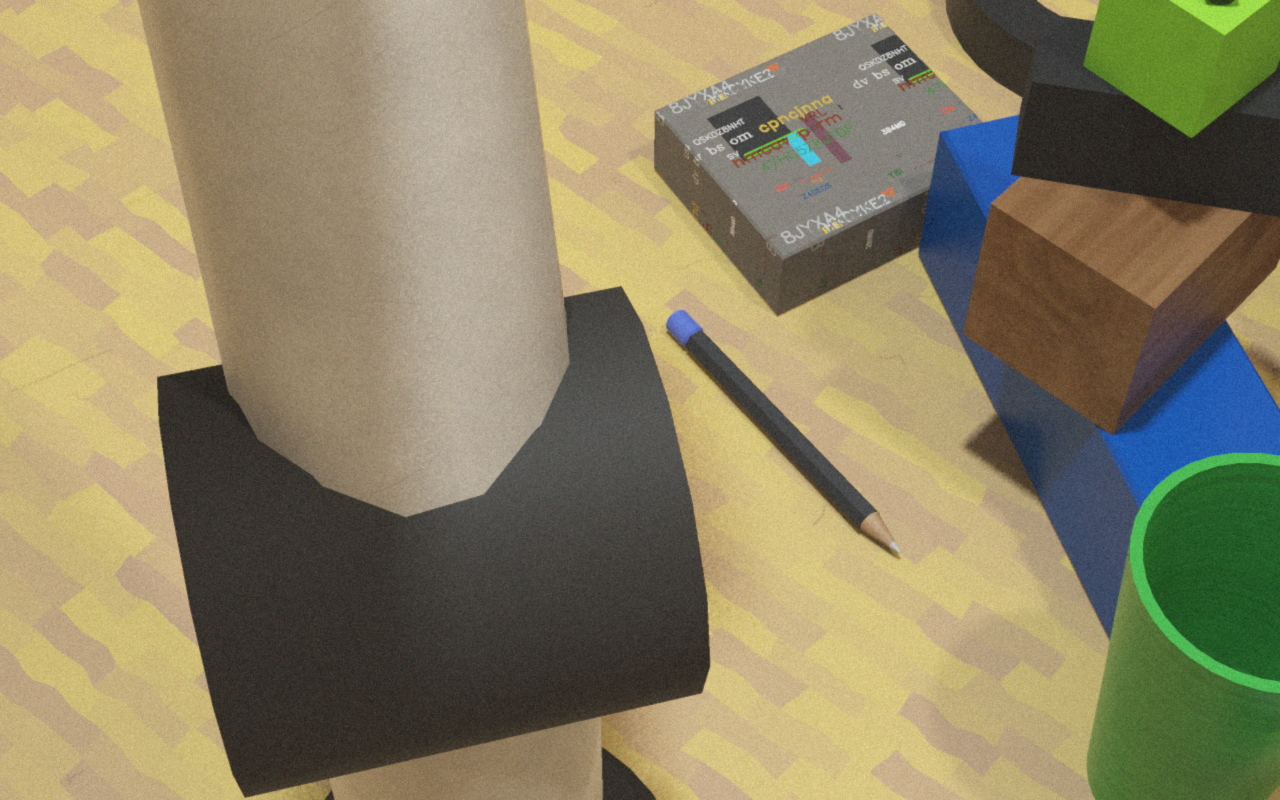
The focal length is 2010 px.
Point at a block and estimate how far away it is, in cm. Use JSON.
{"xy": [1109, 288], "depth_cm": 50.8}
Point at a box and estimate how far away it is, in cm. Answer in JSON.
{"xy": [812, 159], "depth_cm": 64.6}
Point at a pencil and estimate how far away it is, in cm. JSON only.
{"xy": [779, 427], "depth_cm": 61.0}
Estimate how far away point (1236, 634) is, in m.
0.53
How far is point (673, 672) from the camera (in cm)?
34.4
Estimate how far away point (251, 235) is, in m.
0.30
